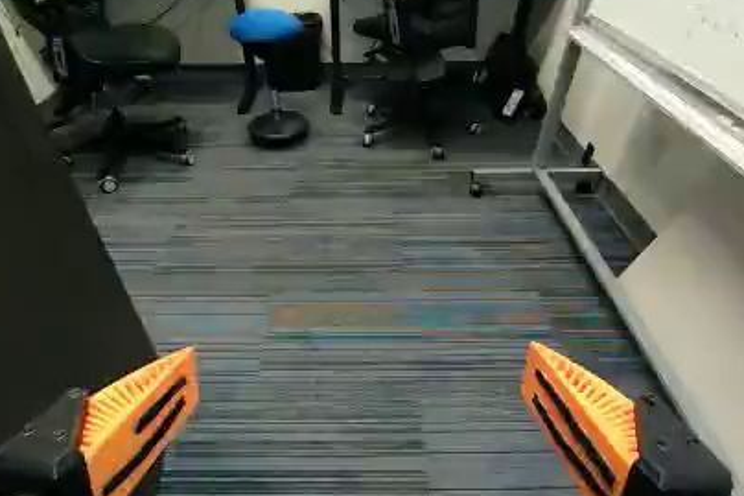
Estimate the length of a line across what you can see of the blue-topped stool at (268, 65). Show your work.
Physical size ≈ 59.3 cm
Edges: (266, 9), (271, 145)
Size in the image = √((271 - 266)² + (145 - 9)²) = 136 px
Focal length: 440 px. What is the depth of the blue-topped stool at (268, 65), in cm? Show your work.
Depth = focal length × physical size / size in the image = 440 × 59.3 / 136 = 191.9 cm
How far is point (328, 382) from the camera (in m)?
1.215
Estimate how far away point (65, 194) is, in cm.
73.8
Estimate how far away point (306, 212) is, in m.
1.810
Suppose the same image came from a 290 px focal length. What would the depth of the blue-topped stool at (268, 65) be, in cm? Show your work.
Depth = focal length × physical size / size in the image = 290 × 59.3 / 136 = 126.4 cm
